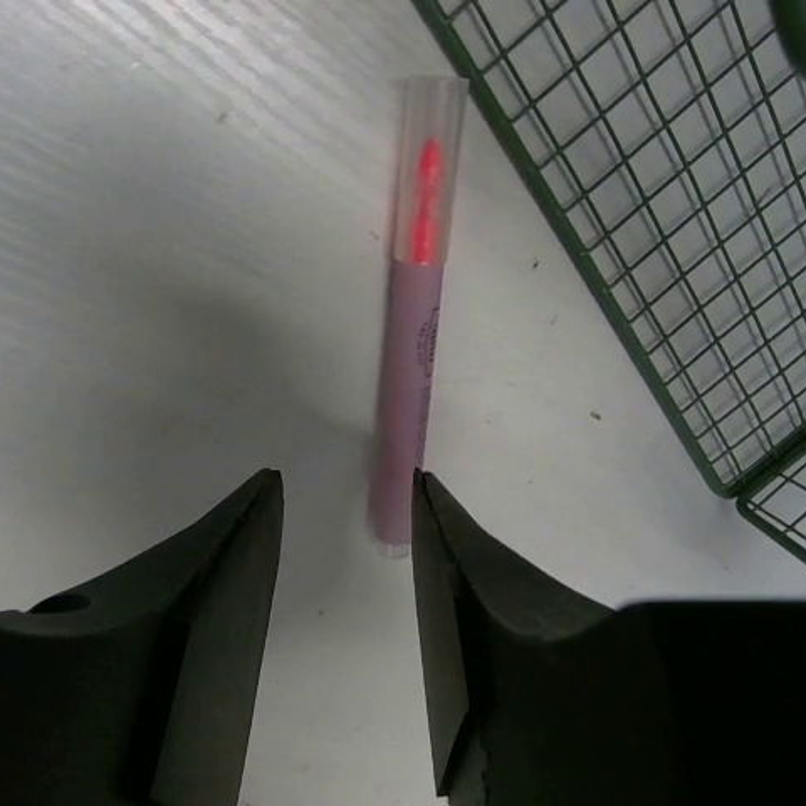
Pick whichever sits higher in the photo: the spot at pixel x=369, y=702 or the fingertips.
the fingertips
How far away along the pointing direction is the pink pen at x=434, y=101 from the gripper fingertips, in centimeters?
~5.6 cm
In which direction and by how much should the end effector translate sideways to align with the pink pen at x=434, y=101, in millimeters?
right by 19 mm
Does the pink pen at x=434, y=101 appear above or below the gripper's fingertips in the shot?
above
